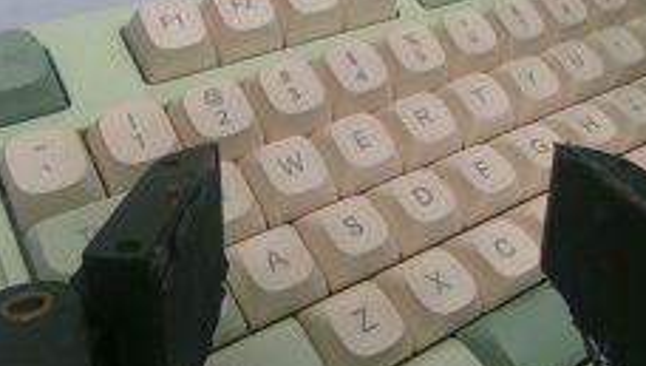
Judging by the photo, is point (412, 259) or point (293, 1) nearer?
point (412, 259)

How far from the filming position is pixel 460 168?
0.478ft

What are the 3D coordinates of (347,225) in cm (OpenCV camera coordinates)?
(0.5, 0.9, 13.1)

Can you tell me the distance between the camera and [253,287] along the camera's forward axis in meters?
0.119

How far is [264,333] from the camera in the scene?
116 millimetres

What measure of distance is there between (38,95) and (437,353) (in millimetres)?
100

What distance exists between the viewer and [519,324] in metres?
0.127

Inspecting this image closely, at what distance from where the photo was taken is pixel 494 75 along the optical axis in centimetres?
16.6

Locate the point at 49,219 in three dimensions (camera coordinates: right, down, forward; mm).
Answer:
(-52, 7, 118)

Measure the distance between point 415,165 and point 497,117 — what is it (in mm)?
28

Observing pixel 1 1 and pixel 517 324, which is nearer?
pixel 517 324

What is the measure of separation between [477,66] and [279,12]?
2.21 inches

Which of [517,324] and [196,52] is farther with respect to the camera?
[196,52]

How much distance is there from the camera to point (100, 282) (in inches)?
2.73

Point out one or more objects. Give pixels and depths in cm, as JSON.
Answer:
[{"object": "keyboard", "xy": [361, 55], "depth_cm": 15.6}]

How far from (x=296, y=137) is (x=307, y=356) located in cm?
5.0

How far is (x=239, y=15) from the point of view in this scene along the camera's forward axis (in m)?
0.153

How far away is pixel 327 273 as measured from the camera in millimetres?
126
